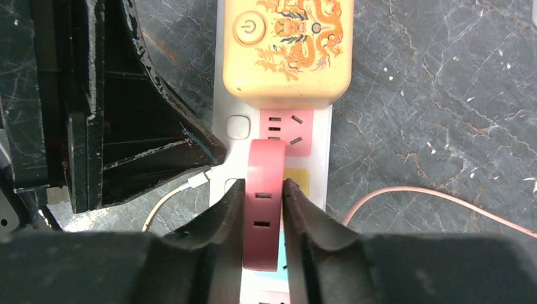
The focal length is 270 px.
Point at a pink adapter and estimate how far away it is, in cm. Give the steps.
Pixel: (267, 150)
Edges: (258, 270), (267, 139)
Size in pixels = √((267 - 258)² + (270 - 139)²) = 131 px
Actual size ≈ 6.1 cm
Depth = focal length × actual size / size in pixels = 270 × 6.1 / 131 = 12.6 cm
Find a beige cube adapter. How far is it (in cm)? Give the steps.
Pixel: (287, 36)
Edges: (223, 54), (351, 54)
Size in pixels = 351 - 223 = 128 px
Actual size ≈ 5.5 cm
Depth = focal length × actual size / size in pixels = 270 × 5.5 / 128 = 11.6 cm
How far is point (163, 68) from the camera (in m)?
0.21
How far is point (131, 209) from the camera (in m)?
0.23
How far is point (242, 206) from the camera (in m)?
0.12
